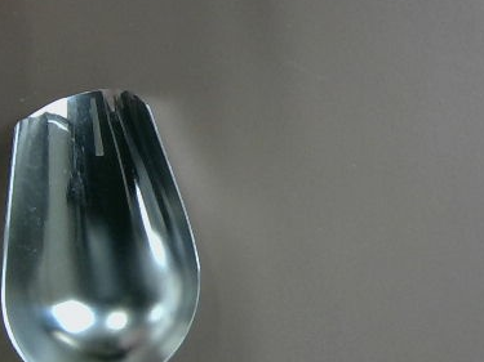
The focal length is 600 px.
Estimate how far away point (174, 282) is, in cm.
30.0
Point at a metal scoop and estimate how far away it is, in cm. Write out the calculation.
Position in the image: (100, 275)
Opposite edges: (3, 246), (197, 256)
Size in the image = √((197 − 3)² + (256 − 246)²) = 194 px
Physical size ≈ 9.5 cm
Distance from the camera = focal length × physical size / size in the image = 600 × 9.5 / 194 = 29.4 cm
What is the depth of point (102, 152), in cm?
30.8
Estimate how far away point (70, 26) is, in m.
0.33
